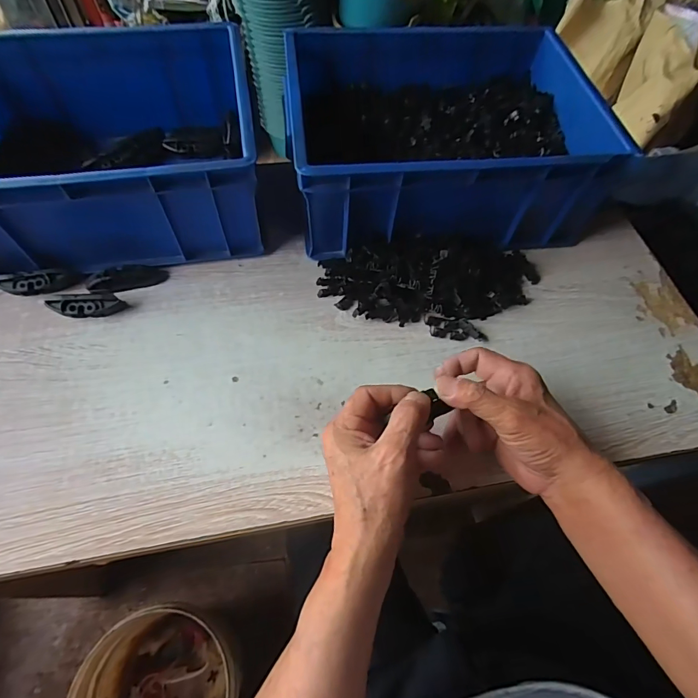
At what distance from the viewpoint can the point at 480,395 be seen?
0.307 m

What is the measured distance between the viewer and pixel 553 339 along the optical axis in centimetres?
44.7

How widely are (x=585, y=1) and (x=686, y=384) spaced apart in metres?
1.317

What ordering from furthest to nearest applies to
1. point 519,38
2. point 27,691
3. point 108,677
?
1. point 27,691
2. point 108,677
3. point 519,38

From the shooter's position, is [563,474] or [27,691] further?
[27,691]

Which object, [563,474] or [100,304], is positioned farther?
[100,304]

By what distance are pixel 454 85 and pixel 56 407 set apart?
1.960 feet

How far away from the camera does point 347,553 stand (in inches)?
10.94

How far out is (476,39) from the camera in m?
0.522

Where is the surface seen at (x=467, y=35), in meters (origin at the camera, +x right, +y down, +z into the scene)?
(0.149, -0.392, 0.520)

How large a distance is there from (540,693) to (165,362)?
0.427m

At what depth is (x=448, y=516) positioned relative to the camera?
1061 mm

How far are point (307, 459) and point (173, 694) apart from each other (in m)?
0.769

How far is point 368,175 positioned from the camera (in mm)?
385

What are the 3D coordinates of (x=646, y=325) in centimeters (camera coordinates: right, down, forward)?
(32.7, -2.6, 45.6)

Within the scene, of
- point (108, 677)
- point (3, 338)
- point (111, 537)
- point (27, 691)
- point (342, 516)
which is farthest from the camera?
point (27, 691)

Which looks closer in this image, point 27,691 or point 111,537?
point 111,537

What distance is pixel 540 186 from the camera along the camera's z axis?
0.416 m

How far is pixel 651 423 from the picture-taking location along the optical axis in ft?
1.311

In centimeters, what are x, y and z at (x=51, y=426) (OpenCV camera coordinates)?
(-27.0, 7.1, 37.7)

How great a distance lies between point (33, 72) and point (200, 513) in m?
0.539

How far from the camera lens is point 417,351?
0.434 meters

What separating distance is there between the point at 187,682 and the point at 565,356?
0.921m
